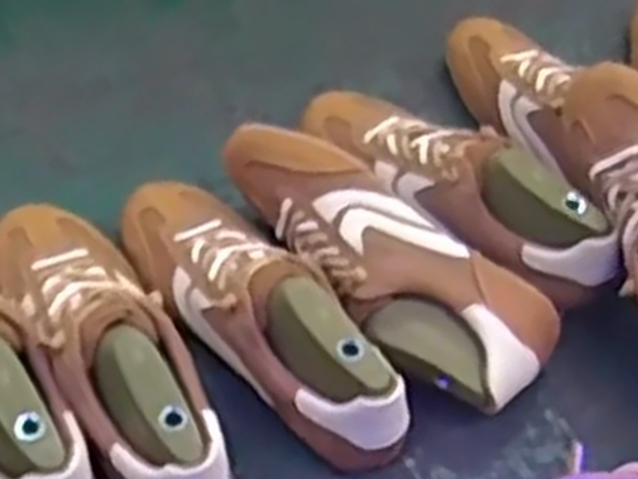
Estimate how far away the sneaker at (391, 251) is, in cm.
76.8
